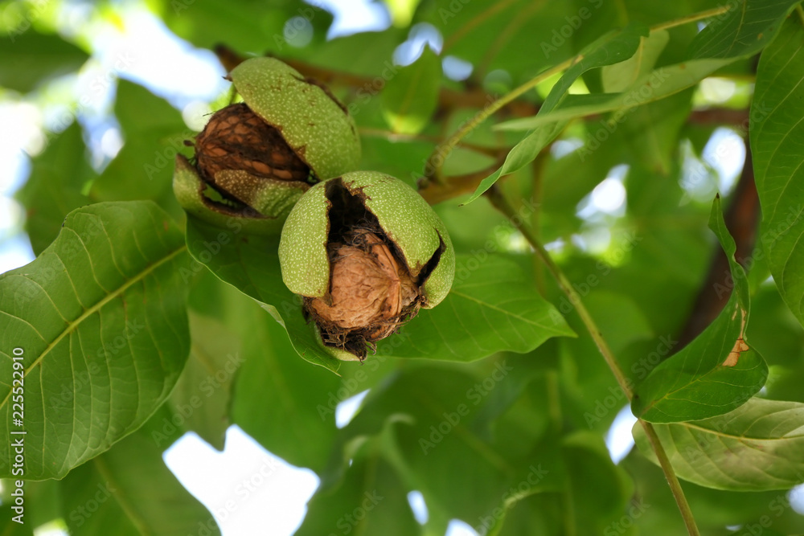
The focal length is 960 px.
The green leaf near (626, 97) sits 23.5 cm from the camera.
The camera sees the green walnut husk near (364, 258) at a depth of 26.9 cm.
Along the camera's viewing axis, point (477, 276) is 32.6 cm out.
The z-distance from the camera to point (150, 159) is 36.4 cm.
